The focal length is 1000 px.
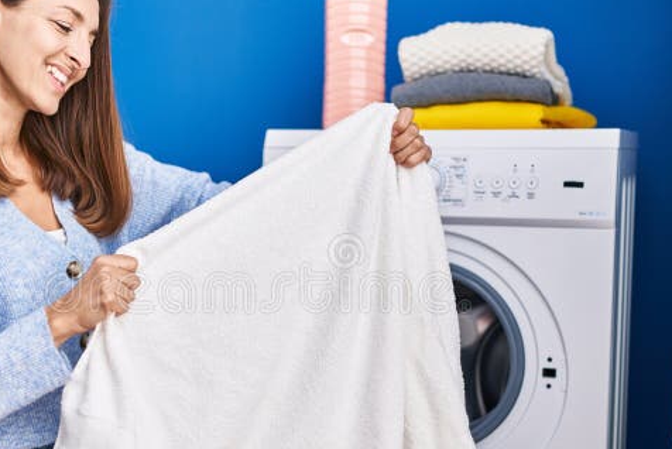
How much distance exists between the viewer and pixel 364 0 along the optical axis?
2.13 metres

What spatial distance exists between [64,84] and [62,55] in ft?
0.14

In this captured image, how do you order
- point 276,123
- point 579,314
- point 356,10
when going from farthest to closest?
1. point 276,123
2. point 356,10
3. point 579,314

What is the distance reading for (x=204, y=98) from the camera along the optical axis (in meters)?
2.65

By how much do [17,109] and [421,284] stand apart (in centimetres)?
61

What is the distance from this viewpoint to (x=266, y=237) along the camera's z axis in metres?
1.27

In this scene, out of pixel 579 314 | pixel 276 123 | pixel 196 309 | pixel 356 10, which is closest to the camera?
pixel 196 309

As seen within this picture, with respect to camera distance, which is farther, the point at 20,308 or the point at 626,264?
the point at 626,264

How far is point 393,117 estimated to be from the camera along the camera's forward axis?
4.45 feet

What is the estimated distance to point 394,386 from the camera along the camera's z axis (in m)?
1.23

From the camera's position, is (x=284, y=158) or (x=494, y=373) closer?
(x=284, y=158)

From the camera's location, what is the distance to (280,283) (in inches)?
49.9

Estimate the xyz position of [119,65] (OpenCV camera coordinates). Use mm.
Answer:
(-597, -438, 2746)

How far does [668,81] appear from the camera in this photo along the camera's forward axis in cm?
221

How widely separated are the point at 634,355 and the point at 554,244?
649mm

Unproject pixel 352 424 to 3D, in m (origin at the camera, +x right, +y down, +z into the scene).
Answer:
(0.02, 0.25, 1.23)

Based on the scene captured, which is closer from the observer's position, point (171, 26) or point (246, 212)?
point (246, 212)

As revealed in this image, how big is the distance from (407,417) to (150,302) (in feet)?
1.20

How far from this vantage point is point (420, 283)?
131 centimetres

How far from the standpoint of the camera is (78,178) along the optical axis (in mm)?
1430

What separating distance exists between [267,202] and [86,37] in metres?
0.36

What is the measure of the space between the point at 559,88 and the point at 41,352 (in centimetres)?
119

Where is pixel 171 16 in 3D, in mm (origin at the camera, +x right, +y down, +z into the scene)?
(-439, -555, 2674)
